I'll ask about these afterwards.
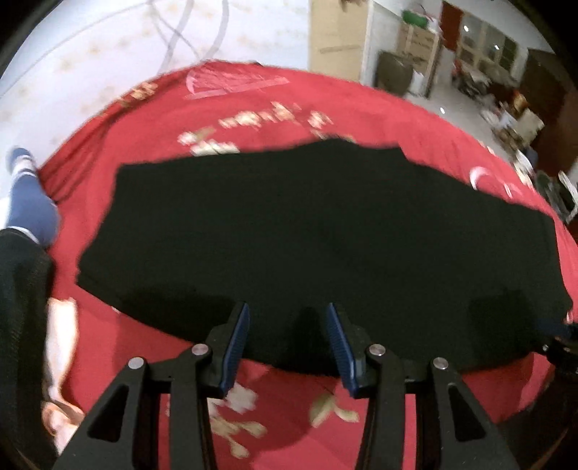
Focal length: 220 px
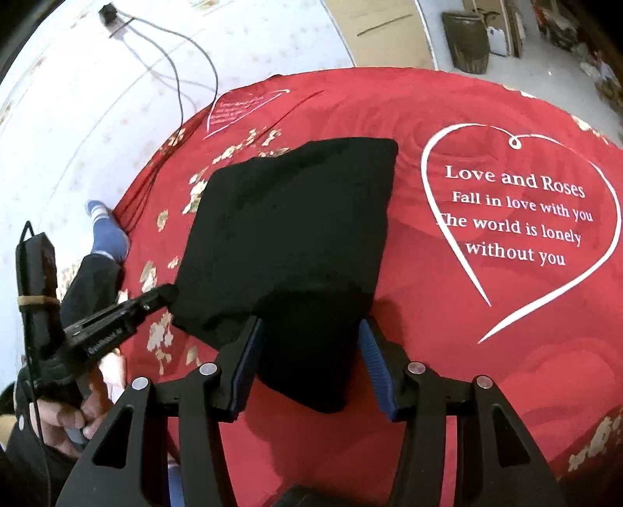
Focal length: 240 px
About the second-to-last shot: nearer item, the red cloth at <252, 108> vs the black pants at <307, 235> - the black pants
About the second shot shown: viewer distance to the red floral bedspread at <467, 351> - 12 centimeters
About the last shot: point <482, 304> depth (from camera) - 12 centimeters
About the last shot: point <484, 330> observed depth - 12 centimeters
